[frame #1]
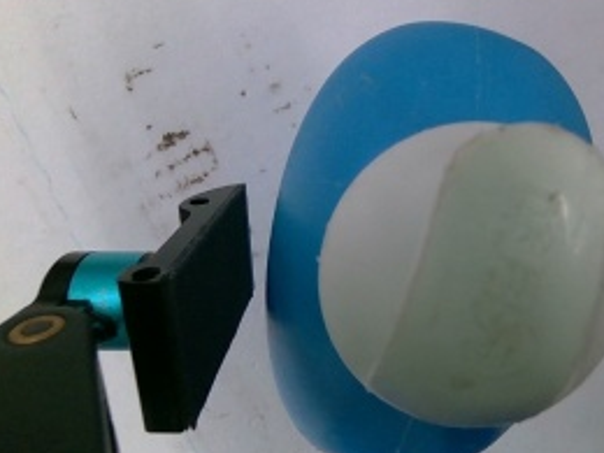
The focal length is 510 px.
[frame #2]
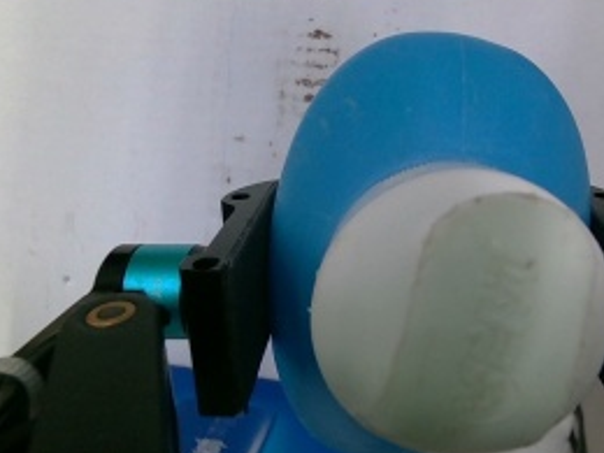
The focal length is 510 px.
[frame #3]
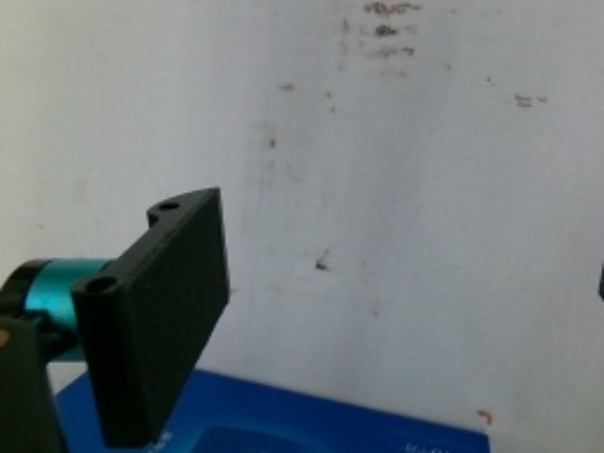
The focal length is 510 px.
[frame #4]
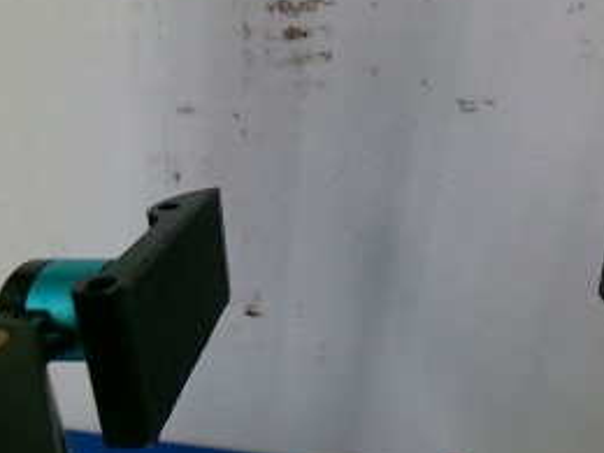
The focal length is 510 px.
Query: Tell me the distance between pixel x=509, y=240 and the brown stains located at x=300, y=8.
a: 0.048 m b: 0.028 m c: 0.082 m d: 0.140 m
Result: d
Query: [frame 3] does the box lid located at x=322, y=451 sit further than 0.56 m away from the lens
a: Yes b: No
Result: b
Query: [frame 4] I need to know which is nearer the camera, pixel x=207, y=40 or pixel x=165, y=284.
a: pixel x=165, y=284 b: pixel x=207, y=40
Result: a
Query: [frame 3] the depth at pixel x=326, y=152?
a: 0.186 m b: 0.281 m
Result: b
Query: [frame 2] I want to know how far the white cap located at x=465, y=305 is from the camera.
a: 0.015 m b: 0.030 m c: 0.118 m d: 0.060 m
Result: d
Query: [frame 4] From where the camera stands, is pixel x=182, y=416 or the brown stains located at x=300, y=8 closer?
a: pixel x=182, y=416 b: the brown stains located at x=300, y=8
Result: b
